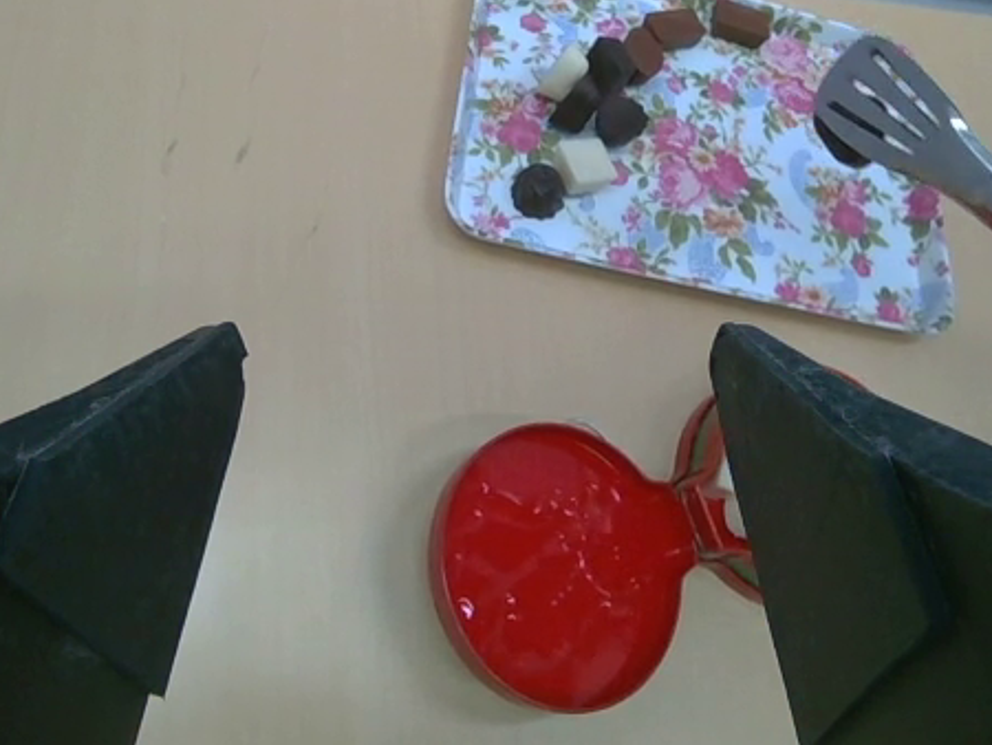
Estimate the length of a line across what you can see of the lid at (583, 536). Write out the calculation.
Real span ~ 10.9 cm
Edge pixels: (557, 424), (622, 699)
Span in pixels = sqrt((622 - 557)**2 + (699 - 424)**2) = 283 px
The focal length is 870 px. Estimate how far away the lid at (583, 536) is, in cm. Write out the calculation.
Depth = focal length * real span / span in pixels = 870 * 10.9 / 283 = 33.5 cm
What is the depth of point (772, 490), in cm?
12.2
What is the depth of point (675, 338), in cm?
44.2
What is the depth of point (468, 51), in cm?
46.4
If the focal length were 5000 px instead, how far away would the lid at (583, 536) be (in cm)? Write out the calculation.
Depth = focal length * real span / span in pixels = 5000 * 10.9 / 283 = 192.6 cm
